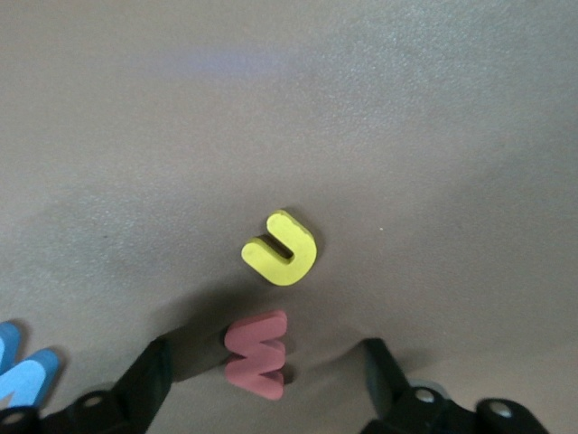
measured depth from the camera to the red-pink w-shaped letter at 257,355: 0.140 m
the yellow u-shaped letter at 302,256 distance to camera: 0.130 m
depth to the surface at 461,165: 0.130 m
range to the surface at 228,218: 0.135 m
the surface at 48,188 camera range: 0.135 m
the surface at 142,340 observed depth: 0.146 m
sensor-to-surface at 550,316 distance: 0.140 m
